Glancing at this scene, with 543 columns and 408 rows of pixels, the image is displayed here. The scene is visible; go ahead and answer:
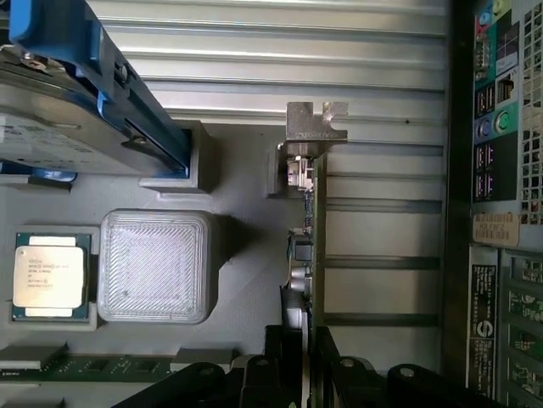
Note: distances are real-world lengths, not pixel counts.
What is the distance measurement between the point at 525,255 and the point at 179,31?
0.873 ft

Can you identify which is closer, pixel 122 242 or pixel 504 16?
pixel 122 242

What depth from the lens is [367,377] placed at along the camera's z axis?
0.321 ft

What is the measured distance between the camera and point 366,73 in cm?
23.5

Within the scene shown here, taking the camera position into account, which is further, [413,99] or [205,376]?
[413,99]

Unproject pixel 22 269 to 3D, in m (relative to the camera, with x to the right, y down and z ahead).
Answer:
(-0.153, 0.038, 0.203)

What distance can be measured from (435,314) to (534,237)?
0.291 ft

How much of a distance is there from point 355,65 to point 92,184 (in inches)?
7.83

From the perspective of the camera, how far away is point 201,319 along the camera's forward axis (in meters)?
0.08

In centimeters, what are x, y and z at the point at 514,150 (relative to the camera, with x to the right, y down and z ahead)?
(13.2, -3.1, 17.9)

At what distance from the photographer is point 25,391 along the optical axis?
0.21m

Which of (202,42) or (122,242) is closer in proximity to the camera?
(122,242)

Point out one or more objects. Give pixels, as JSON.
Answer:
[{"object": "silver bracket", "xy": [316, 127]}]

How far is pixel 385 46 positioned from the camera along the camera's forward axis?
23.6 cm

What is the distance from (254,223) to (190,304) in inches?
5.64

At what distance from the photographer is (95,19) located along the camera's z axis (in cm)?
7.7

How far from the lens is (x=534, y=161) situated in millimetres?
166

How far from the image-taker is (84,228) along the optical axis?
8.32 inches
